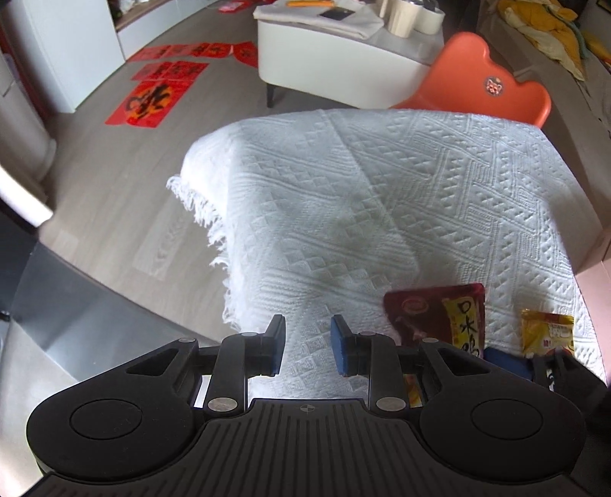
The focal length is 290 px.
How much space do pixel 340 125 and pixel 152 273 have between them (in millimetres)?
681

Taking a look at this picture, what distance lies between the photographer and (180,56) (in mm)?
1128

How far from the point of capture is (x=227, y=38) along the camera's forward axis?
1.206 m

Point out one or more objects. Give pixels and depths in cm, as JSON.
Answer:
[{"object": "yellow bag", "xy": [546, 337], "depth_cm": 19.6}, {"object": "orange chair", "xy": [493, 80], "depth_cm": 50.5}]

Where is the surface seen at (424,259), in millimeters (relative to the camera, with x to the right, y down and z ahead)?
(100, 5, 232)

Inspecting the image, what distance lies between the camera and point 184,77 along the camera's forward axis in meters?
1.055

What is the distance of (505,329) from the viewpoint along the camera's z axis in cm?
21.4

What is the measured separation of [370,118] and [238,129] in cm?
14.5

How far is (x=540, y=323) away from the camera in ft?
0.671

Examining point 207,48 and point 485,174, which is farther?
point 207,48

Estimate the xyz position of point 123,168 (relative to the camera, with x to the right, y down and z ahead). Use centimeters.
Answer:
(-66.4, -30.5, 85.1)

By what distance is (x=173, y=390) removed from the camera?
0.063 metres

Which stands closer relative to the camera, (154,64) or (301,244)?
(301,244)

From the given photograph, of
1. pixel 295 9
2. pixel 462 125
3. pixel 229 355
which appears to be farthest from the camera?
pixel 295 9

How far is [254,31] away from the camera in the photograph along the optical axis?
1248mm

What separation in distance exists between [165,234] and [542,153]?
92.7 centimetres

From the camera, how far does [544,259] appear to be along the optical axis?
0.250m

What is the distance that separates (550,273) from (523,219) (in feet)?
0.239
